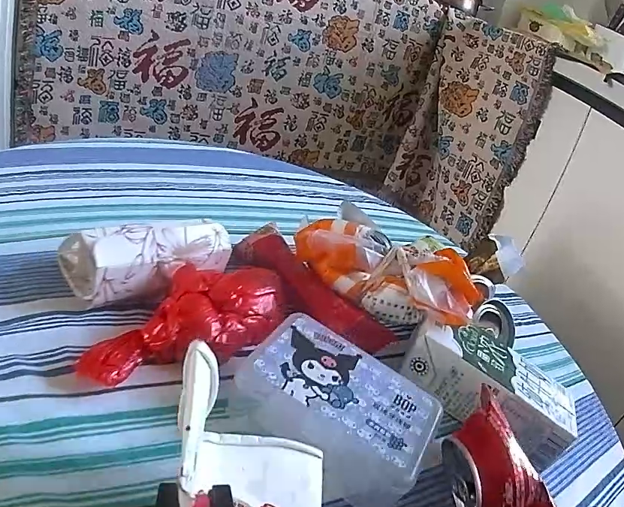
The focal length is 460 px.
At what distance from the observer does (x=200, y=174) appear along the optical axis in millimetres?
453

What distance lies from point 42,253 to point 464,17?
115.0 centimetres

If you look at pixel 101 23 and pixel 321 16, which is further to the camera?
pixel 321 16

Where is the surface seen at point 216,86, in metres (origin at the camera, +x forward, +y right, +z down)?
(0.959, -0.185, -0.374)

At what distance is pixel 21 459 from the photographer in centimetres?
14.9

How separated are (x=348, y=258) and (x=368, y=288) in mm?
20

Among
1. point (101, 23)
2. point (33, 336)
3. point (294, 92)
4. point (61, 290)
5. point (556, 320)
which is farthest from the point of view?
point (294, 92)

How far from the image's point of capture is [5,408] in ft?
0.544

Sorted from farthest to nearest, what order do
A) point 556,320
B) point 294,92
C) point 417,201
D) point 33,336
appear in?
point 417,201 → point 294,92 → point 556,320 → point 33,336

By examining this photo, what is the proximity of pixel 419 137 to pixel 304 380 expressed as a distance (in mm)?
1058

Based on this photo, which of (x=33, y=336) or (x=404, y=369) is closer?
(x=33, y=336)

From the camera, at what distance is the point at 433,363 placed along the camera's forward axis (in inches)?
10.09

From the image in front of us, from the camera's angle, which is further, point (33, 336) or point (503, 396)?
point (503, 396)

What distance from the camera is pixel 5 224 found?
0.934 feet

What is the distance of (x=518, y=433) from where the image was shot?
250 millimetres

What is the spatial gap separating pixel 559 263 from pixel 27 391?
96.1 cm

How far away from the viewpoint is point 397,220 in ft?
1.714

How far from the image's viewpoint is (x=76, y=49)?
789mm

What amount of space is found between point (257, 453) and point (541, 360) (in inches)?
13.51

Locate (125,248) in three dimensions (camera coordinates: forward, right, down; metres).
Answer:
(0.226, -0.095, -0.005)

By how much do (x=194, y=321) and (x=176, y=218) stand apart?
16.3 centimetres

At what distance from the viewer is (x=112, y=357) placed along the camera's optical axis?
199 mm

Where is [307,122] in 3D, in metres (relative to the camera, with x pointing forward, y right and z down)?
(1.095, 0.002, -0.319)
